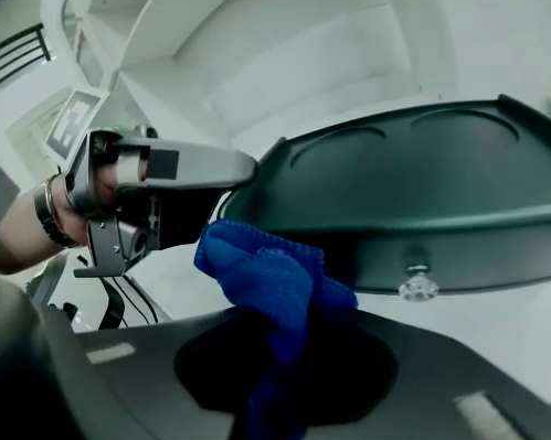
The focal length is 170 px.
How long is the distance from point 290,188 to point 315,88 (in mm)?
495

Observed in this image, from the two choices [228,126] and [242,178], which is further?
[228,126]

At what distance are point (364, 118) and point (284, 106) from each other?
46.6cm

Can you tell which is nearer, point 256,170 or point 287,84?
point 256,170

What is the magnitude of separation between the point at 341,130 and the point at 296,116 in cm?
41.6

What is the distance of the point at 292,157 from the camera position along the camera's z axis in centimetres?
15.6

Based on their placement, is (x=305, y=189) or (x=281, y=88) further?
(x=281, y=88)

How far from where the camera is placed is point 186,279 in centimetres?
23.4

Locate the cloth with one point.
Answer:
(273, 283)

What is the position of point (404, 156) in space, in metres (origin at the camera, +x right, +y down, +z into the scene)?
(0.077, -0.039, 0.080)

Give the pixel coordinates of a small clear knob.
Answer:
(416,286)

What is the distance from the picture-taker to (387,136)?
0.103m

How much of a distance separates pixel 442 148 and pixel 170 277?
37.3 cm

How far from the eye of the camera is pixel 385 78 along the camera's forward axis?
0.303 metres

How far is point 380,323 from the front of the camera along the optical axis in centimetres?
6.0

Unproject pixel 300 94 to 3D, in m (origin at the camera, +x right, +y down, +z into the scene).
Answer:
(0.072, -0.399, 0.449)

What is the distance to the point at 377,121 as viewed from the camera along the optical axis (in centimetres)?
12.5

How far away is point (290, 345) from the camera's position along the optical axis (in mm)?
88

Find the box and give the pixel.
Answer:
(441, 196)

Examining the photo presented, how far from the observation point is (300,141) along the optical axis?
17.4cm
